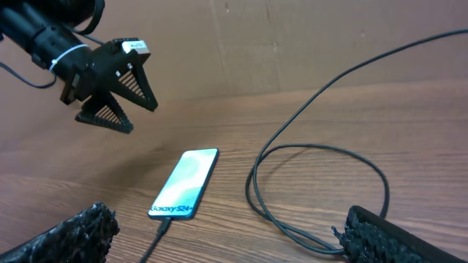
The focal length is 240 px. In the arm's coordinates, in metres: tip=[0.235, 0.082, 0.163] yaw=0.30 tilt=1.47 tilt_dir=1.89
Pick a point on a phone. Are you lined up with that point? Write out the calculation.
Phone: at (178, 200)
Going straight down, the gripper lands: below the image
Error right in the image ≈ -0.122 m
Error up in the image ≈ 0.190 m
Image right, in the arm's axes = (cos(yaw), sin(yaw)) = (cos(0.30), sin(0.30)) = (0.955, 0.296)
Image up, in the arm's axes = (-sin(yaw), cos(yaw)) = (-0.296, 0.955)
Move = error right * image right + error up * image up = -0.122 * (0.955, 0.296) + 0.190 * (-0.296, 0.955) = (-0.173, 0.145) m
Target = tip + move = (0.235, 0.082) + (-0.173, 0.145) = (0.062, 0.227) m
Distance to move = sqrt((-0.173)^2 + 0.145^2) = 0.226 m
Lined up (within 0.02 m)? 0.226 >= 0.02, so no
